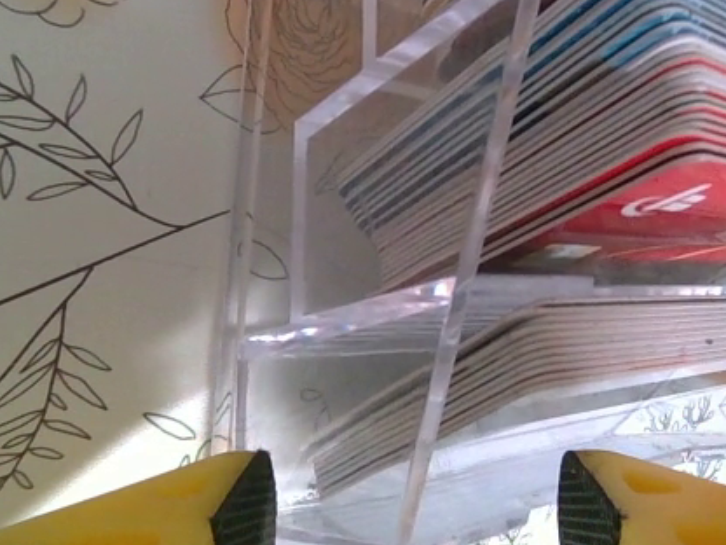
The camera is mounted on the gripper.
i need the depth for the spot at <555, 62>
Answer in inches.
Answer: Its depth is about 2.7 inches.
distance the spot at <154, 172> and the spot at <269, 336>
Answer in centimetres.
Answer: Looks like 3.2 centimetres.
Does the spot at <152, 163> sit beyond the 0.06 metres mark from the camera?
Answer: yes
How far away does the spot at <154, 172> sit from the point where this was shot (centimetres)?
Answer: Around 10.2 centimetres.
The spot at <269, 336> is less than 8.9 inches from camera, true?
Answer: yes
